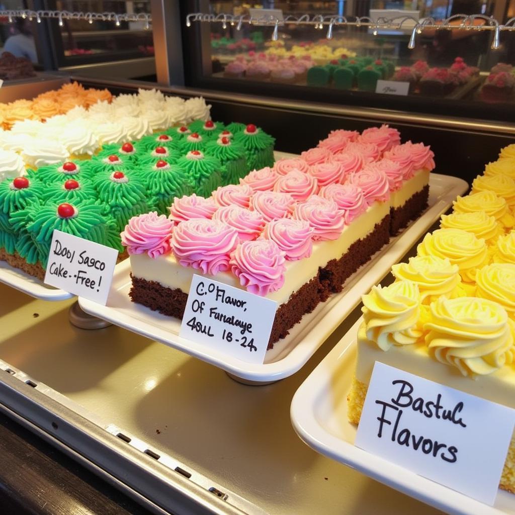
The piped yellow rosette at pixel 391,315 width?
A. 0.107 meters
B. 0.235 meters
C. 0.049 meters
C.
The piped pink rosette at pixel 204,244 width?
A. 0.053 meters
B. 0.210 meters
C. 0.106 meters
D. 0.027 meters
A.
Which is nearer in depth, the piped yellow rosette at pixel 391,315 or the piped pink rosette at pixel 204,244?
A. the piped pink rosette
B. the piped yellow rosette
B.
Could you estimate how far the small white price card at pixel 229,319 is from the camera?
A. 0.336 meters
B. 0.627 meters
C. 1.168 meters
B.
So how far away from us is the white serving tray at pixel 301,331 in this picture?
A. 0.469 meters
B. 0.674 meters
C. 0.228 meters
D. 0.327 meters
B.
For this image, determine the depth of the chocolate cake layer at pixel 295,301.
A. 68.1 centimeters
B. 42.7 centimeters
A.
